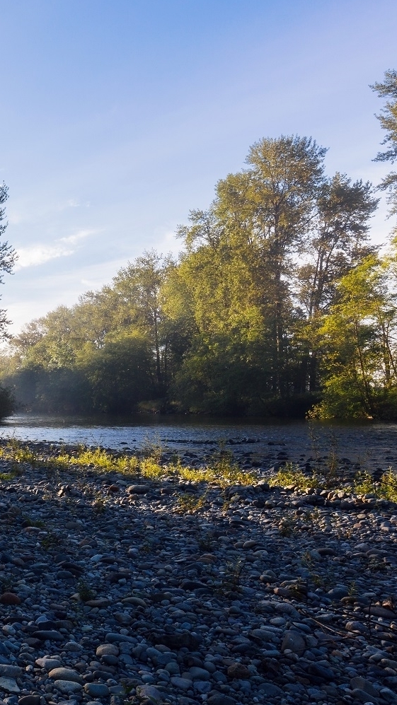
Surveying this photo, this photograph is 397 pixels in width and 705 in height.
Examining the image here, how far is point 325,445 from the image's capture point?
20598 mm

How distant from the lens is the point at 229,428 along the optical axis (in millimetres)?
30671

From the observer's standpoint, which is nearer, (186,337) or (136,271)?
(186,337)

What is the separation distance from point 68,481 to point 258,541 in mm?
5660

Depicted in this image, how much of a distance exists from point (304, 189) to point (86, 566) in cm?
3999

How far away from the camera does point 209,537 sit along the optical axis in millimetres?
7452

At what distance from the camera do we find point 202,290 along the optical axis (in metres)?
50.1

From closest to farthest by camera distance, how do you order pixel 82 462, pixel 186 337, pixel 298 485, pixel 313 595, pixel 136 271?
pixel 313 595 < pixel 298 485 < pixel 82 462 < pixel 186 337 < pixel 136 271

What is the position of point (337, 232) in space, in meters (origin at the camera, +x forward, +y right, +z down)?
(43.90, 10.26, -8.87)

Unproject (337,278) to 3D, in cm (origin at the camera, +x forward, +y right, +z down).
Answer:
(4204, 991, -521)

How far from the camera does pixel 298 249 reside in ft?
143

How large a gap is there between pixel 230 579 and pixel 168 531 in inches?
93.7

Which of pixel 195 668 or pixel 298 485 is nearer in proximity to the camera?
pixel 195 668

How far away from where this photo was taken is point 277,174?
1688 inches

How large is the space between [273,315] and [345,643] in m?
39.9

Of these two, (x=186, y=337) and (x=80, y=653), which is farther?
(x=186, y=337)

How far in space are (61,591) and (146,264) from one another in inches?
2460

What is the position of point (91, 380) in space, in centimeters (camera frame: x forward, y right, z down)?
(5770, -1053, 274)

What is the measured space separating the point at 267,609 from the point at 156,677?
164 cm

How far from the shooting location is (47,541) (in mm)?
6770

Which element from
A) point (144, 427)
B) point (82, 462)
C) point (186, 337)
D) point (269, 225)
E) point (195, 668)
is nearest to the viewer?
point (195, 668)

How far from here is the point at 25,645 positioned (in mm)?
4122

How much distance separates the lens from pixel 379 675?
4220mm
